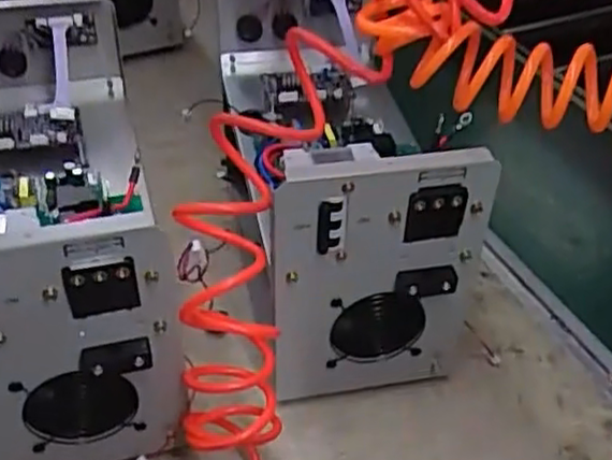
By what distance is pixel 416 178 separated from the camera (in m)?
0.569

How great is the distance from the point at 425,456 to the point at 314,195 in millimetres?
295

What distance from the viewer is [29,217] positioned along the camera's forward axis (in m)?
0.531

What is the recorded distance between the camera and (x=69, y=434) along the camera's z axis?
2.026 feet

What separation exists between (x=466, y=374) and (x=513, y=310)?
0.404 feet

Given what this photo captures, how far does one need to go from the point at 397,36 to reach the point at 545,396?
1.341 ft

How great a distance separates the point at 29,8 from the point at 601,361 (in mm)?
684

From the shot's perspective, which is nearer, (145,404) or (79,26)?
(145,404)

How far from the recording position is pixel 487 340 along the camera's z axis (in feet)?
2.589

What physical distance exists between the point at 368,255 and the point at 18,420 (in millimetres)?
308

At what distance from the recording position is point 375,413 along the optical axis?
72.7 cm

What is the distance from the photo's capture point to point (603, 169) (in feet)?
3.273

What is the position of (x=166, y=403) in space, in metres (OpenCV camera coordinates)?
(-0.117, 0.146, 0.628)

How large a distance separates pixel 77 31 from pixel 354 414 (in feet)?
1.539

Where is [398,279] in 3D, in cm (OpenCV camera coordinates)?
(7.9, 4.3, 63.7)

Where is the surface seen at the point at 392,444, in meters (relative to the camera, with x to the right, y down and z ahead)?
(0.082, 0.204, 0.705)

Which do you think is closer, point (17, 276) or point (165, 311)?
point (17, 276)

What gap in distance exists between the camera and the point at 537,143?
1.011m

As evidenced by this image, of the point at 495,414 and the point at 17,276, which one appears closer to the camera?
the point at 17,276

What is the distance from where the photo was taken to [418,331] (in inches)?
26.90

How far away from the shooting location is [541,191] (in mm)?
1005

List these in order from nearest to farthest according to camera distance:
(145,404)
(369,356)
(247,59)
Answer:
(145,404), (369,356), (247,59)

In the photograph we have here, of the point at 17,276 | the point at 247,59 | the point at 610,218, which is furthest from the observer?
the point at 610,218
